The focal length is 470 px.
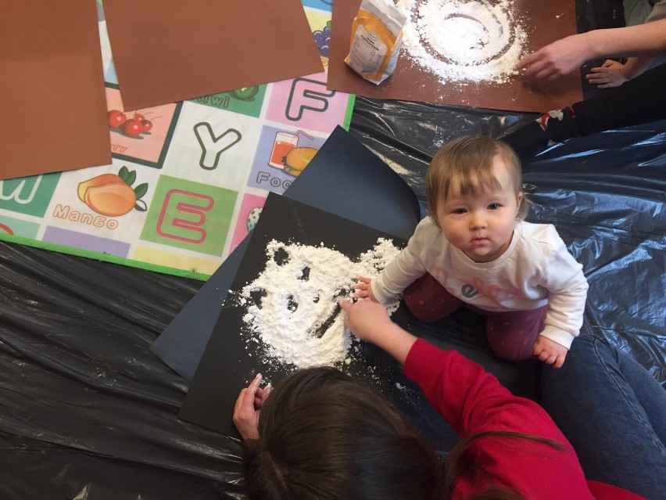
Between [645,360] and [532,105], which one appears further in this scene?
[532,105]

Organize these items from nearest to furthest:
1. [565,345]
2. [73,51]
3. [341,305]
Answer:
1. [565,345]
2. [341,305]
3. [73,51]

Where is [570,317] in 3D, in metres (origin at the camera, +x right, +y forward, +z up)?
(0.36, 0.71, -0.10)

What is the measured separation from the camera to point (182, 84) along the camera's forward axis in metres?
1.03

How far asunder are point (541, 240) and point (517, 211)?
0.06m

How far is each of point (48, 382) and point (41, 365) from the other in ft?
0.11

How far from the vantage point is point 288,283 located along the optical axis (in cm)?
89

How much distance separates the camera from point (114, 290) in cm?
89

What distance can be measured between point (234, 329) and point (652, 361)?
784 mm

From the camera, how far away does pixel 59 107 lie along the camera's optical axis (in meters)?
0.99

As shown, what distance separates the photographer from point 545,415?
0.61 meters

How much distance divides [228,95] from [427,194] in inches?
23.2

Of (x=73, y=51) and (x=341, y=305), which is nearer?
(x=341, y=305)

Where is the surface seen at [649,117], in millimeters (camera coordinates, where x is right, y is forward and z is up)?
(622, 920, 260)

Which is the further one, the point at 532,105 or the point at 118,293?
the point at 532,105

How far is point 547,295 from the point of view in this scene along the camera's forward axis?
0.73 metres

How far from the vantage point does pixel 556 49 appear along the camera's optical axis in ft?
3.29

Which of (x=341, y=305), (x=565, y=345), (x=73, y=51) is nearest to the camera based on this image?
(x=565, y=345)

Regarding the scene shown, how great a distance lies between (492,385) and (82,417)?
680 mm

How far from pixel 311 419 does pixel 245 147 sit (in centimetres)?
68

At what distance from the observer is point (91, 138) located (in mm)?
985

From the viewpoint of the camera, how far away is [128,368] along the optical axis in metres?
0.84

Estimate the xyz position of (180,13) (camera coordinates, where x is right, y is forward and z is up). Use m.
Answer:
(-0.35, 1.08, 0.55)
